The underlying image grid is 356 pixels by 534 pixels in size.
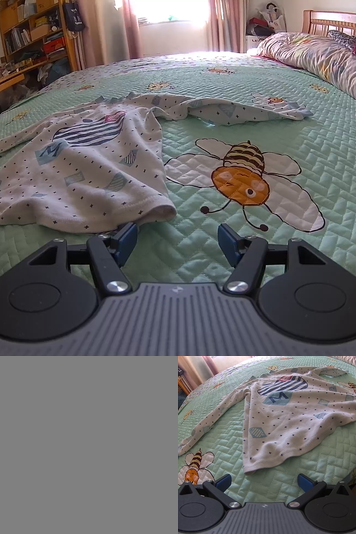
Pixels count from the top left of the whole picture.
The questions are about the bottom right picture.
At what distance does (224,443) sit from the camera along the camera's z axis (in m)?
0.22

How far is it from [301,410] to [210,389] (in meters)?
0.75

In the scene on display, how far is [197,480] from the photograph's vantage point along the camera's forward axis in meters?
0.18

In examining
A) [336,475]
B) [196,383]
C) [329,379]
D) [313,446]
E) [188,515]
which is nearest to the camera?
[188,515]

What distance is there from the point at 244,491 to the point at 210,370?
246.9 cm

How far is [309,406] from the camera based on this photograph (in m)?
0.21

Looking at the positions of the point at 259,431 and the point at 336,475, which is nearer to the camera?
the point at 336,475

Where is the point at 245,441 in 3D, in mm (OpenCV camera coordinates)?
(-42, -7, 195)

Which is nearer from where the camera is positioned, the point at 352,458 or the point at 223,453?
the point at 352,458

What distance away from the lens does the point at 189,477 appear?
192 millimetres

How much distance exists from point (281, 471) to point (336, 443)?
0.366 ft

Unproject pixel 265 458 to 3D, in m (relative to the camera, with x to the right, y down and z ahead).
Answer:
(-0.002, 0.022, 0.162)

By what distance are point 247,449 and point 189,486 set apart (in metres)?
0.12

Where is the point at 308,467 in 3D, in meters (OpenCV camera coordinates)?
(0.065, 0.035, 0.148)

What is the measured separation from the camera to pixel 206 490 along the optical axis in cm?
7.3

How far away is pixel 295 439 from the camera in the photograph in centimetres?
17.1

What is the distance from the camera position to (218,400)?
1.262 feet

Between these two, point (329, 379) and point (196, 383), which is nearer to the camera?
point (329, 379)

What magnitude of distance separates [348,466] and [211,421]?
34.6 cm

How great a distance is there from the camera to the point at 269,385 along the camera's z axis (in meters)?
0.32

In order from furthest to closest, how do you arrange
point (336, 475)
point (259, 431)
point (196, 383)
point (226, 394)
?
point (196, 383) → point (226, 394) → point (259, 431) → point (336, 475)

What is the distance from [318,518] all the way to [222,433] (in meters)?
0.26

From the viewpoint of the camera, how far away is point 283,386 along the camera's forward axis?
289mm
